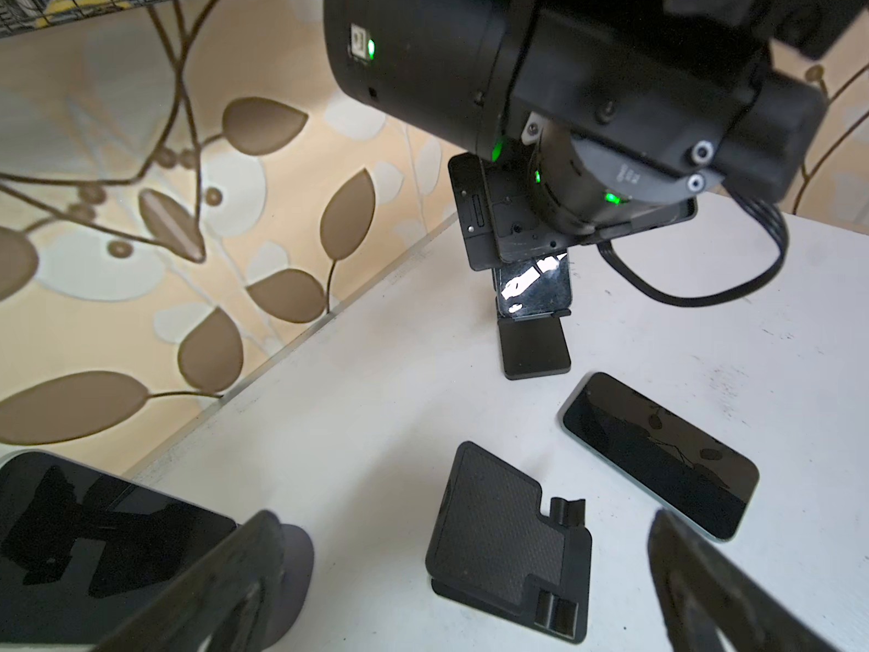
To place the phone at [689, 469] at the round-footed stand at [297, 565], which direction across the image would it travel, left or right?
left
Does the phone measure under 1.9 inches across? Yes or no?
no
